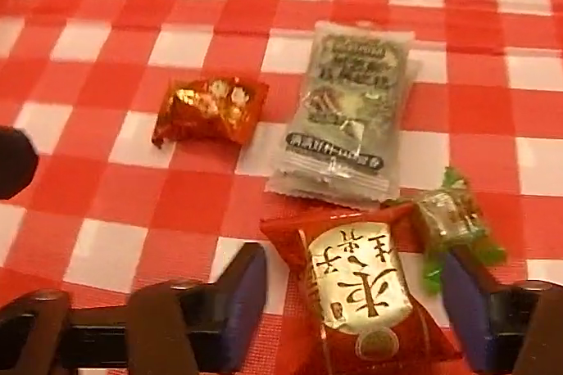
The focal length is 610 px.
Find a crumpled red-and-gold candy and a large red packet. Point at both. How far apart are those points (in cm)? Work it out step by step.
Crumpled red-and-gold candy: at (211, 110), depth: about 23.7 cm
Large red packet: at (363, 299), depth: about 17.5 cm
Difference in the image plane: about 8.1 cm
Depth difference = 23.7 - 17.5 = 6.2 cm
Distance = sqrt(difference in the image plane^2 + depth difference^2) = sqrt(8.1^2 + 6.2^2) = 10.2 cm
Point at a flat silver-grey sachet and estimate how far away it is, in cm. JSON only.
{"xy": [347, 119], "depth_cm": 22.9}
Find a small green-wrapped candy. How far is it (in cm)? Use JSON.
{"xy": [457, 221], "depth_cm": 20.4}
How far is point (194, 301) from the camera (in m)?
0.094
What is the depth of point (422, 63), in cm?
27.9
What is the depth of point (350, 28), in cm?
26.9
